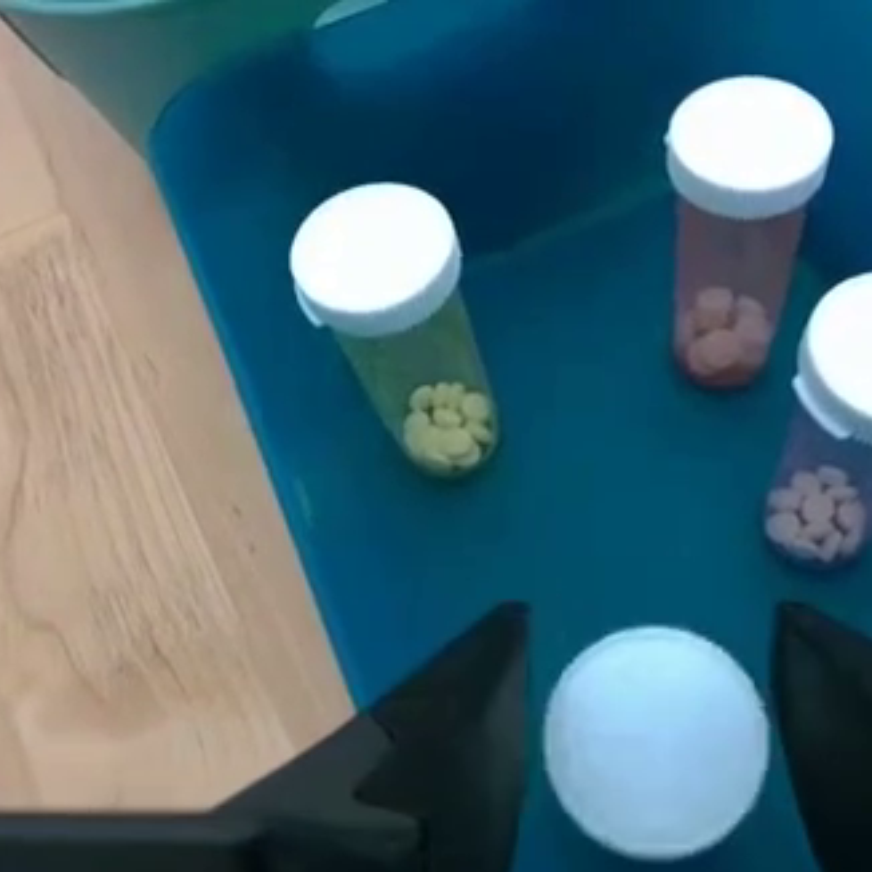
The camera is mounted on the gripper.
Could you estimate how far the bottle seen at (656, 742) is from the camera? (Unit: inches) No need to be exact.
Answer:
4 in
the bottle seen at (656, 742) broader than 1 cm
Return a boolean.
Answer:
true
